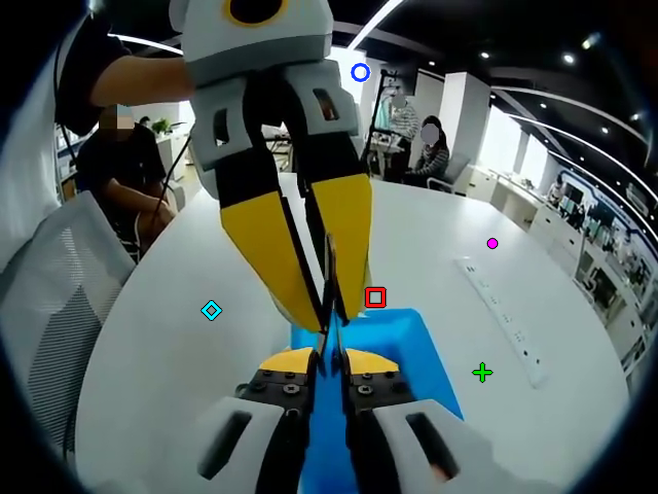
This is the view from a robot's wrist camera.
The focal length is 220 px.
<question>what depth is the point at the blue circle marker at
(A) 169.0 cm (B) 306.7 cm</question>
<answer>(B)</answer>
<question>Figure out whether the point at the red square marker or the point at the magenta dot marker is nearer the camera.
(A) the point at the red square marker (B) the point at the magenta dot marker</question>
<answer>(A)</answer>
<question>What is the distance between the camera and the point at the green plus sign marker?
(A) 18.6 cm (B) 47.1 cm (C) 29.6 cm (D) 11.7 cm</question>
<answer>(A)</answer>
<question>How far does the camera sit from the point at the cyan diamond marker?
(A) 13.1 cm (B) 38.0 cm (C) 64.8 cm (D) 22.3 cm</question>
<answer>(D)</answer>
